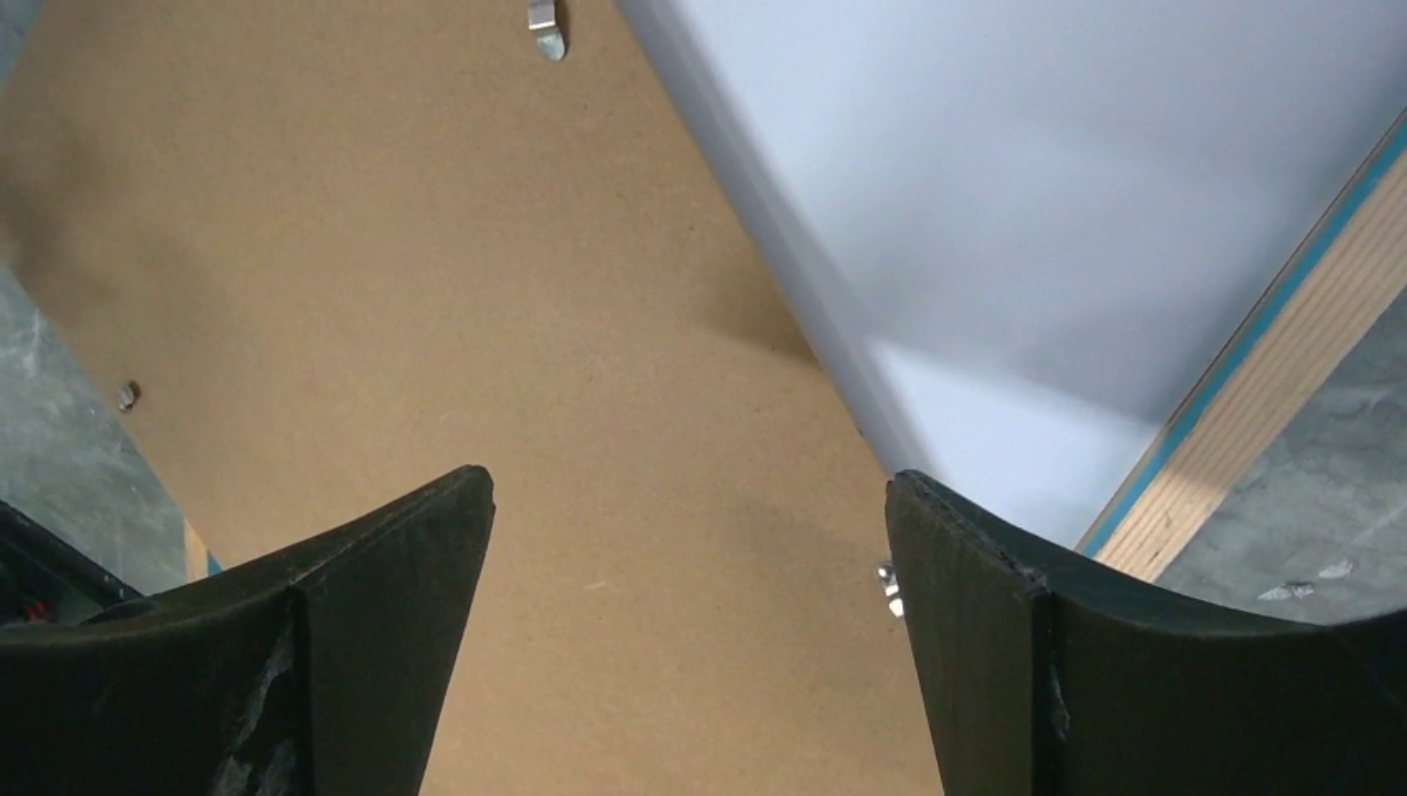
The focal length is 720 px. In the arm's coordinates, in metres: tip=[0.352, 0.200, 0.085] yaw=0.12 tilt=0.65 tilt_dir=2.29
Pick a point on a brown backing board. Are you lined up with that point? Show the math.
Brown backing board: at (374, 228)
Where the gripper would land if lowered straight down: (776, 400)
Offset right in the picture: about -0.135 m
Offset up in the picture: about 0.040 m
Picture right, in the arm's axes = (cos(yaw), sin(yaw)) = (cos(0.12), sin(0.12)) = (0.993, 0.120)
Picture up, in the arm's axes = (-sin(yaw), cos(yaw)) = (-0.120, 0.993)
Move = offset right * picture right + offset up * picture up = -0.135 * (0.993, 0.120) + 0.040 * (-0.120, 0.993) = (-0.139, 0.024) m
Goal = tip + move = (0.352, 0.200) + (-0.139, 0.024) = (0.213, 0.224) m
Length of the move = sqrt((-0.139)^2 + 0.024^2) = 0.141 m
Lined up (within 0.02 m)? 0.141 >= 0.02, so no
